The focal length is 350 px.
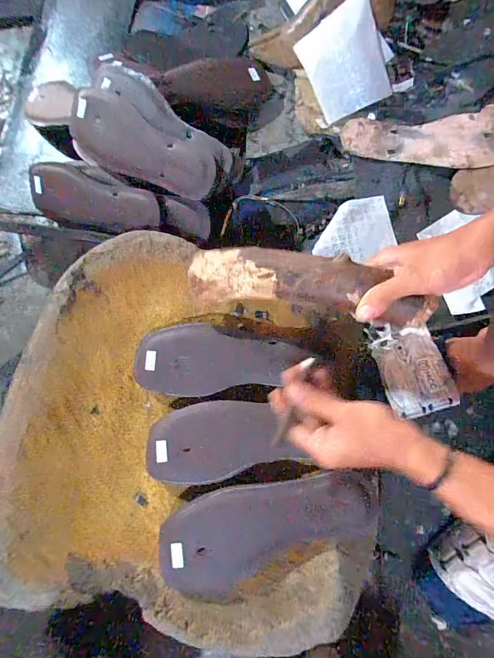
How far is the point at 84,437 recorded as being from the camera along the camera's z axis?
43.5cm

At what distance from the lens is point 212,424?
1.402 ft

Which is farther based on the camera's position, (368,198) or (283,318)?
(368,198)

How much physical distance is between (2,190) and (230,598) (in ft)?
2.383

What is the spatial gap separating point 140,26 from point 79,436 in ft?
2.387

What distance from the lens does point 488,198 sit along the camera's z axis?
1.638 ft

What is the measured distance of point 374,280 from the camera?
13.38 inches

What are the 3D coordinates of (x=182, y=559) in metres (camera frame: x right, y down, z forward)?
(-0.073, 0.258, 0.389)

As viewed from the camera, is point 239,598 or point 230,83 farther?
point 230,83

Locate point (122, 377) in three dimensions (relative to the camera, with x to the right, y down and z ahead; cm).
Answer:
(-16.3, 6.3, 45.6)

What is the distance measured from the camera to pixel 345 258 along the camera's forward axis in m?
0.353

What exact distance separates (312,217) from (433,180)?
0.184 metres

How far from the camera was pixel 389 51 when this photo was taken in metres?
0.578

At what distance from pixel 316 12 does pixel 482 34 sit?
0.279 meters

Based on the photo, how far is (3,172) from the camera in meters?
0.619

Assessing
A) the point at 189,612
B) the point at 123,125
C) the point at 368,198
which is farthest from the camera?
the point at 368,198

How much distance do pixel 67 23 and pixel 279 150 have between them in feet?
1.612

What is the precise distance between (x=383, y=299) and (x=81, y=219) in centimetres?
46.1

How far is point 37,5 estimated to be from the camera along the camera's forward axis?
678 mm

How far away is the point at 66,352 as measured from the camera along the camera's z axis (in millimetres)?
445

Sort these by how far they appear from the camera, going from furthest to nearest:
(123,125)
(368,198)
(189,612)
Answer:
(368,198) > (123,125) > (189,612)

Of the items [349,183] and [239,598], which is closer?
[239,598]

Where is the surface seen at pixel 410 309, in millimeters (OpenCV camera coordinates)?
(160, -19, 338)
